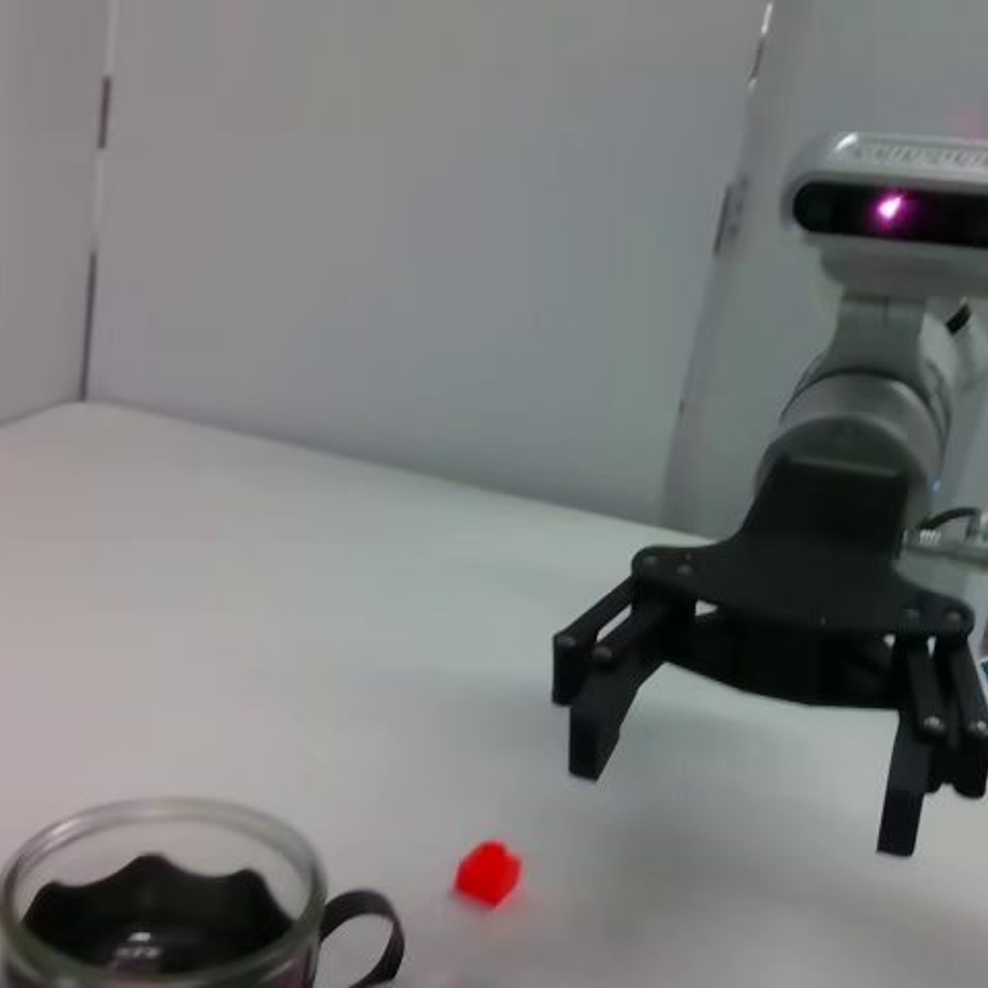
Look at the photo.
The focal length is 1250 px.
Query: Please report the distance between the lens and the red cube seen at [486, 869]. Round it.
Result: 40cm.
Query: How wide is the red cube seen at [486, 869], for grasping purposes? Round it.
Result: 2cm.
